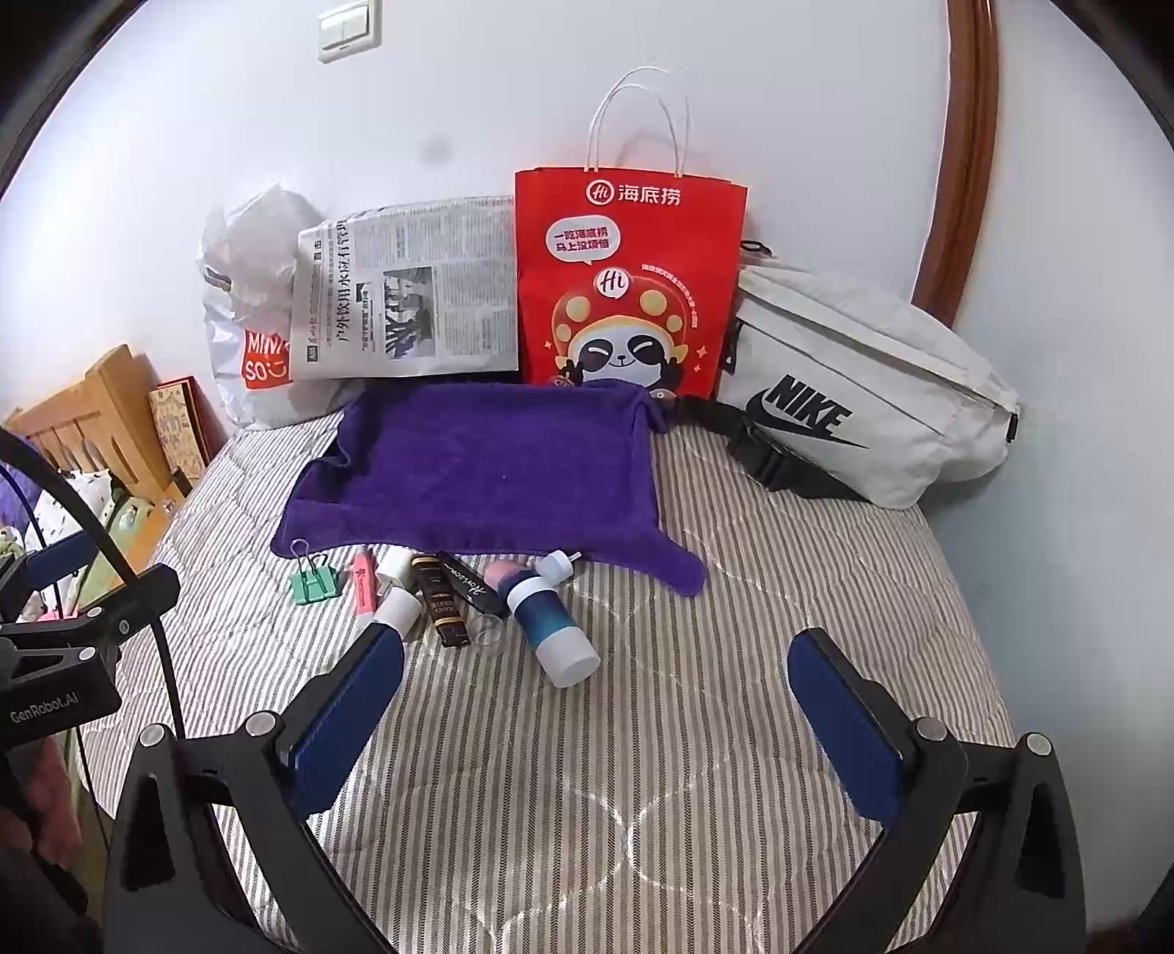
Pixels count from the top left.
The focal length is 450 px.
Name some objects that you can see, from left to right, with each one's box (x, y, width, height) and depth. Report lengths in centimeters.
white plastic bag: [199, 186, 162, 242], 31.1 cm
purple towel: [271, 382, 434, 213], 43.9 cm
green binder clip: [289, 538, 51, 67], 32.3 cm
newspaper: [290, 197, 228, 182], 42.7 cm
pink highlighter: [351, 547, 27, 80], 34.0 cm
black marker: [412, 554, 58, 94], 31.6 cm
black marker: [436, 551, 74, 69], 33.6 cm
red paper bag: [515, 167, 232, 230], 42.1 cm
white Nike bag: [717, 265, 301, 244], 37.6 cm

